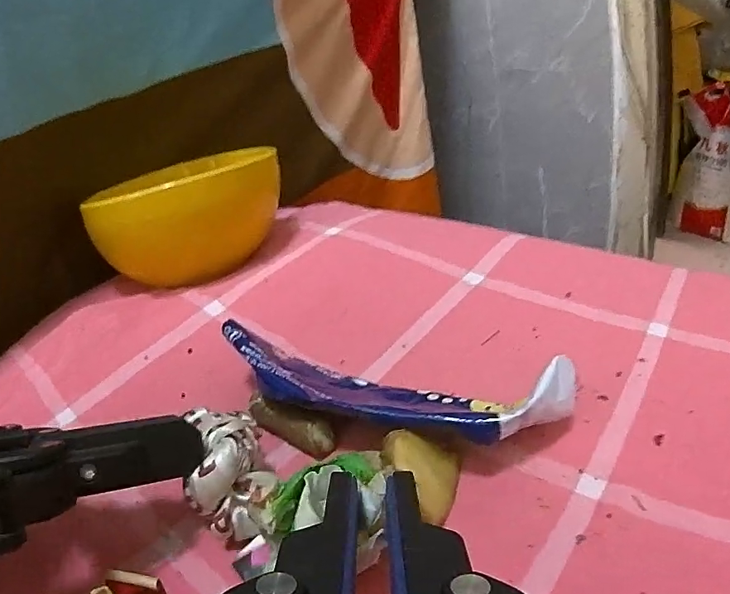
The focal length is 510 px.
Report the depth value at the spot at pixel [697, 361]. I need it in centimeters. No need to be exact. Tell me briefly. 19 cm, roughly.
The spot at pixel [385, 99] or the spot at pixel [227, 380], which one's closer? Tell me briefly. the spot at pixel [227, 380]
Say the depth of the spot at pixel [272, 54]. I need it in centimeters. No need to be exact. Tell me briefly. The depth is 40 cm.
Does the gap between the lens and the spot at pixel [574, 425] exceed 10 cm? Yes.
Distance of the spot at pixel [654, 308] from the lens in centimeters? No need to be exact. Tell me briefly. Maybe 23 cm.
